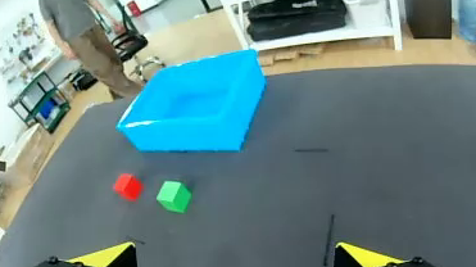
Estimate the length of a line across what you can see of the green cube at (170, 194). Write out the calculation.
Physical size: about 4.4 cm
Edge pixels: (160, 189), (189, 203)
Size in pixels = sqrt((189 - 160)^2 + (203 - 189)^2) = 32 px
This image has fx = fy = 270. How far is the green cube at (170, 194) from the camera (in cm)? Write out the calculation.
Distance = focal length * physical size / size in pixels = 270 * 4.4 / 32 = 37.1 cm
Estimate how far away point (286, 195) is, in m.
0.315
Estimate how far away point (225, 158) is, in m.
0.396
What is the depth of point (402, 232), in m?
0.230
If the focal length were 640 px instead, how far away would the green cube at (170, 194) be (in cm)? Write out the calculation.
Distance = focal length * physical size / size in pixels = 640 * 4.4 / 32 = 88.0 cm
